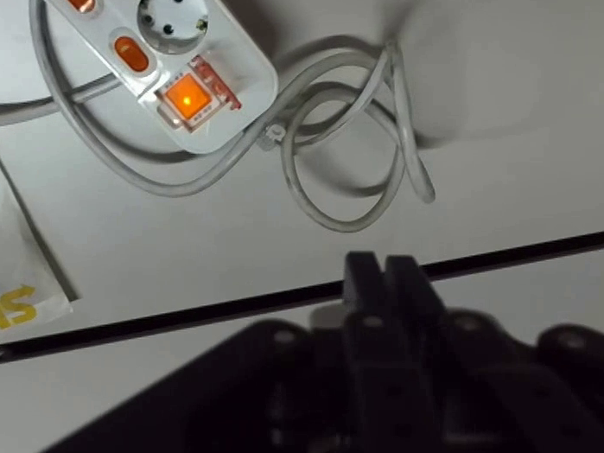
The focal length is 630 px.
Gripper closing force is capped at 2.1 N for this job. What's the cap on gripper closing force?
Closing force is capped at 2.1 N.
How far does the camera sit from point (x=307, y=15)? No need to be exact.
41cm
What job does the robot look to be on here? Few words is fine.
Possibly handling a power strip or its cable
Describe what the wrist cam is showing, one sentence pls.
A dark gripper hangs over a pale surface with a white power strip, its orange switches and a loosely coiled grey-white cable.
From where this photo was taken, how far away is the main switch at (x=187, y=96)? No need to be exact.
37cm
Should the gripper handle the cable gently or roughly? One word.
Gently
